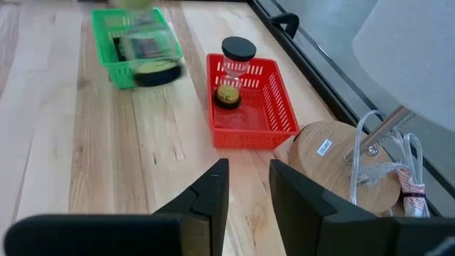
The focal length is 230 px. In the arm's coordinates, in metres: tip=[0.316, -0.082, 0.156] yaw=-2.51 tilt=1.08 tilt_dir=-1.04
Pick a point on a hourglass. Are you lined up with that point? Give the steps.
Hourglass: pixel (234, 67)
Spot straight below the gripper: (209, 254)
Offset right in the image ≈ 0.016 m
Offset up in the image ≈ 0.217 m
Image right, in the arm's axes = (cos(yaw), sin(yaw)) = (cos(-2.51), sin(-2.51)) = (-0.807, -0.590)
Image up, in the arm's axes = (-sin(yaw), cos(yaw)) = (0.590, -0.807)
Move = offset right · image right + offset up · image up = 0.016 · (-0.807, -0.590) + 0.217 · (0.590, -0.807) = (0.115, -0.185) m
New position = tip + move = (0.316, -0.082) + (0.115, -0.185) = (0.431, -0.267) m
Distance to move = √(0.115² + (-0.185)²) = 0.218 m
Lined up (within 0.02 m)? 0.218 ≥ 0.02, so no
